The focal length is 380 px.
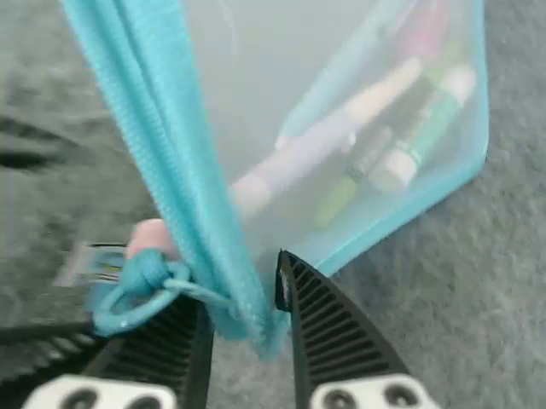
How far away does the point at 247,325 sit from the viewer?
4.49 inches

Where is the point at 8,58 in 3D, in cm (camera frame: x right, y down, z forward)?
(-14.1, -7.6, 19.7)

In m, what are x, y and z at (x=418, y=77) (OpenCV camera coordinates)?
(0.073, -0.068, 0.206)

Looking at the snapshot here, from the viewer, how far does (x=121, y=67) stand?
0.267ft

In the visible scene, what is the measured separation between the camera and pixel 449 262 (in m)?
0.22

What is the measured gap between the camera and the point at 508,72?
0.25 m

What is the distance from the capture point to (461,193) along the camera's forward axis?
0.749 feet

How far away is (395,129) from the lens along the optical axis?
0.655 ft

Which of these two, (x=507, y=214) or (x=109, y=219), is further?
(x=507, y=214)

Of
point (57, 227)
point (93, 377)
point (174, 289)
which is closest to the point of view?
point (93, 377)

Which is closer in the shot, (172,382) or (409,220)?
(172,382)

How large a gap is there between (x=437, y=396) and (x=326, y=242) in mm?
109

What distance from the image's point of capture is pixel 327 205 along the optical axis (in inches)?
7.17

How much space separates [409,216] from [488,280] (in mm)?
61

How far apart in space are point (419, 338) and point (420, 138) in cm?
11.0

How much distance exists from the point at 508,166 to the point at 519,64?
71 millimetres

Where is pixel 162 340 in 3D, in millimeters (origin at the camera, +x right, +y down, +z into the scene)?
(-28, 32, 90)

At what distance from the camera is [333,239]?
0.19 m

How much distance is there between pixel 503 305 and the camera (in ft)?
0.73

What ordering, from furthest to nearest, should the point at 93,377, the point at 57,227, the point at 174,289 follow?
1. the point at 57,227
2. the point at 174,289
3. the point at 93,377

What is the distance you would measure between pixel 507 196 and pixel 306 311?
7.38 inches

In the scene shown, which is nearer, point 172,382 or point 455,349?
point 172,382

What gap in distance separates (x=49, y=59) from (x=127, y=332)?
0.18 meters
